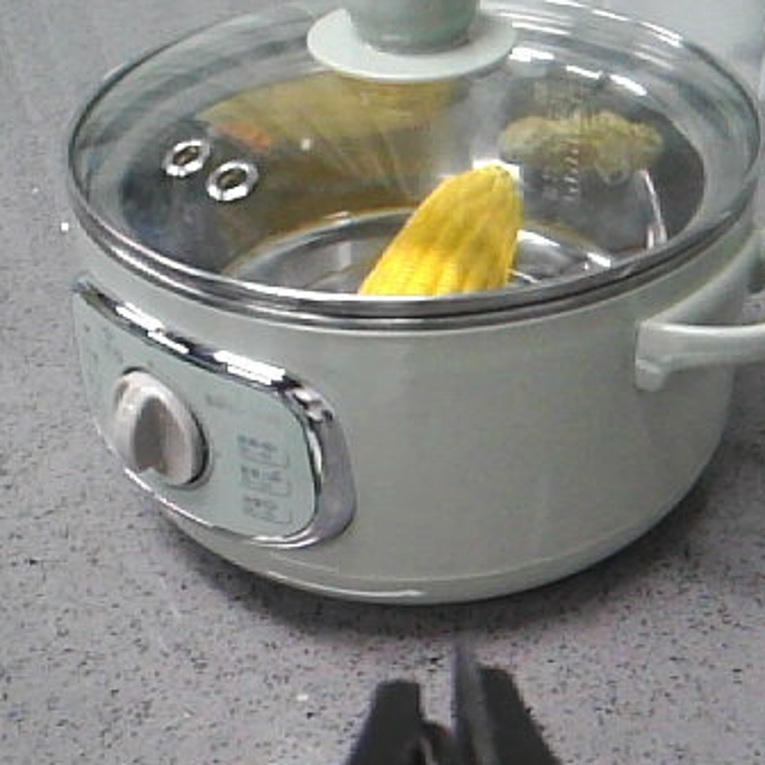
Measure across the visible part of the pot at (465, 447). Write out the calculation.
True size ≈ 24.5 cm
Edges: (110, 448), (755, 104)
Size in pixels = √((755 - 110)² + (448 - 104)²) = 731 px
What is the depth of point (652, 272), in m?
0.324
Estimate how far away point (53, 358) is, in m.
0.531
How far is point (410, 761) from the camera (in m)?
0.094
